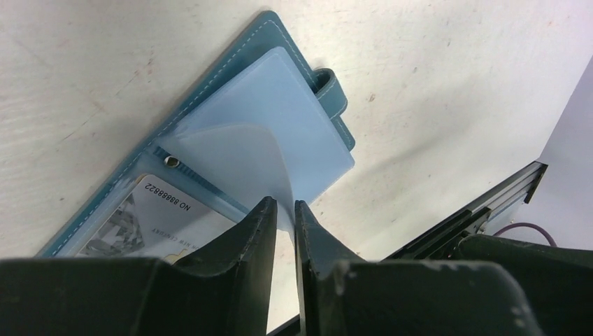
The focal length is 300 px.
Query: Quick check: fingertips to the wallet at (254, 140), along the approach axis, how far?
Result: 2.0 cm.
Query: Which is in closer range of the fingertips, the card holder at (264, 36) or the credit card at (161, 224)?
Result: The credit card.
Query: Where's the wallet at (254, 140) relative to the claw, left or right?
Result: Left.
